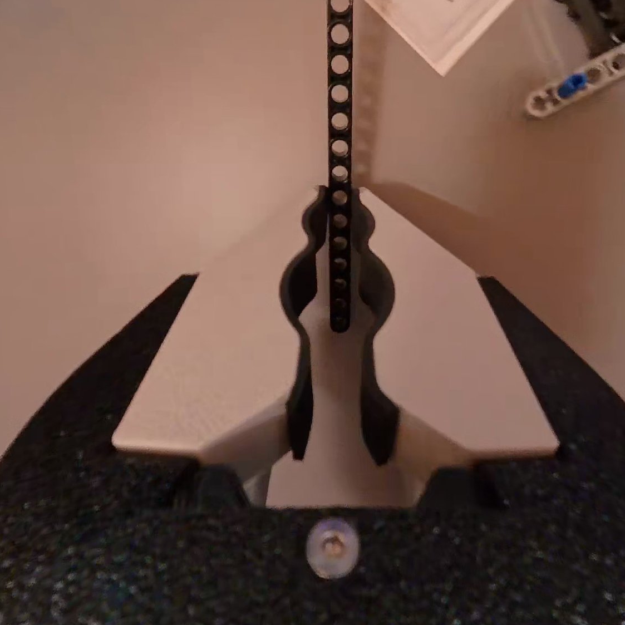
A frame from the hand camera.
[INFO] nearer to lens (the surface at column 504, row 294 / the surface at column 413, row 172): the surface at column 504, row 294
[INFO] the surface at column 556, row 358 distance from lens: 78 mm
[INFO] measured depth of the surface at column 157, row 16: 147 mm
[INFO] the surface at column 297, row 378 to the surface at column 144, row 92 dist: 135 mm
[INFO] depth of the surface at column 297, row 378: 77 mm
